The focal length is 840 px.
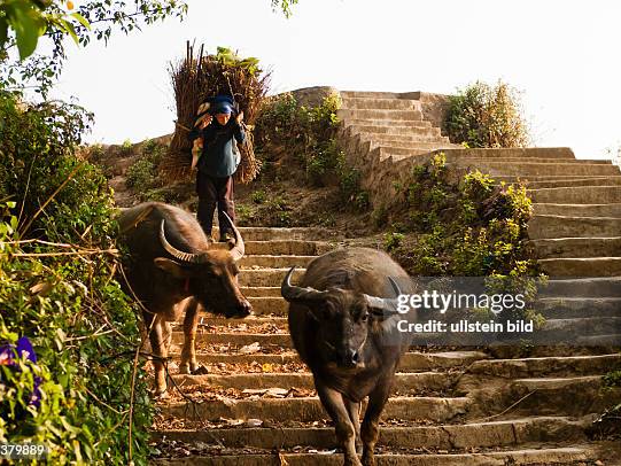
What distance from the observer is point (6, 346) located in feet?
9.98

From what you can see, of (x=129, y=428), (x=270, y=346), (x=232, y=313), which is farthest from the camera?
(x=270, y=346)

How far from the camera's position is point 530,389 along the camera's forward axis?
24.3ft

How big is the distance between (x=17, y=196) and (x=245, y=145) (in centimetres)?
832

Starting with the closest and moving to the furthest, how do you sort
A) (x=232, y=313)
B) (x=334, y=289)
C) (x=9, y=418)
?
(x=9, y=418)
(x=334, y=289)
(x=232, y=313)

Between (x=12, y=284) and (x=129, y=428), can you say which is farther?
(x=129, y=428)

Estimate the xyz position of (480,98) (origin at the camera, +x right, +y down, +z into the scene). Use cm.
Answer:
(339, -269, 1671)

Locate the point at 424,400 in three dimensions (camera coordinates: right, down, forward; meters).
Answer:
(0.99, 1.45, 7.28)

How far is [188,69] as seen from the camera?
13.4 m

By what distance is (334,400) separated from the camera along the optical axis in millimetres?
6170

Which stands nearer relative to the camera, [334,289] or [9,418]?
[9,418]

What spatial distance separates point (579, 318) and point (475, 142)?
813 cm

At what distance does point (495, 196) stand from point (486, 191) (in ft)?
0.80

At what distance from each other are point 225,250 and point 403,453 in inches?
97.2

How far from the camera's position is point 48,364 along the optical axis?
3417 mm

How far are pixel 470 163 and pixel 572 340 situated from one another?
13.1 feet

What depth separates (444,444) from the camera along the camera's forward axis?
6.73 m

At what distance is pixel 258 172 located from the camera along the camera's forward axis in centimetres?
1604

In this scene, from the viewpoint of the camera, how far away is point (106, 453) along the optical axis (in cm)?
408

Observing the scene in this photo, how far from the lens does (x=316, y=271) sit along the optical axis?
716 cm

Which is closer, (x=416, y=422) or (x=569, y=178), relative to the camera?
(x=416, y=422)

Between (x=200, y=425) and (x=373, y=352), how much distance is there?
1.67m

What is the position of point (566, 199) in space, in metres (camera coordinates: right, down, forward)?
(3.29, -0.43, 10.75)
